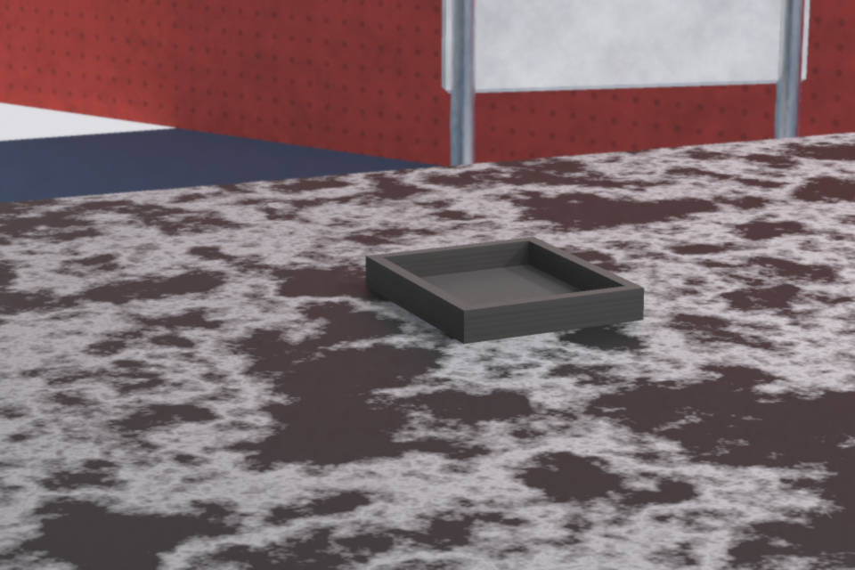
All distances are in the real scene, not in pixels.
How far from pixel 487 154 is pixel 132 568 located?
4.329 metres

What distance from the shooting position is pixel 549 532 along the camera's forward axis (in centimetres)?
70.8

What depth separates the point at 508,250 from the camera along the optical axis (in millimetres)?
1022

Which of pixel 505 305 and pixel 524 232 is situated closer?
pixel 505 305

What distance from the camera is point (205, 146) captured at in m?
5.268

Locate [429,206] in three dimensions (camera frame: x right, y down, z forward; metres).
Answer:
(0.001, -0.042, 1.159)

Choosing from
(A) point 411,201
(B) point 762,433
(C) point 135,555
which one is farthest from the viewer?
(A) point 411,201

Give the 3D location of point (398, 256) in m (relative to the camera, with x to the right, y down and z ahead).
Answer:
(-0.013, -0.013, 0.998)

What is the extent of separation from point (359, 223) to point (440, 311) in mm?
198

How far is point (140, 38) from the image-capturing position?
5494mm

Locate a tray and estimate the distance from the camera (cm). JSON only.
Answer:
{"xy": [503, 289], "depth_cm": 98.5}

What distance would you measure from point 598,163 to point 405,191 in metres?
0.135

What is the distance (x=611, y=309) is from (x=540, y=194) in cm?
25.4

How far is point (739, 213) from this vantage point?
1.145m

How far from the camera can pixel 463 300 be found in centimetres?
96.7

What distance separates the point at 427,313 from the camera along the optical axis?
0.943 meters

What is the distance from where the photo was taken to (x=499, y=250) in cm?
102.0
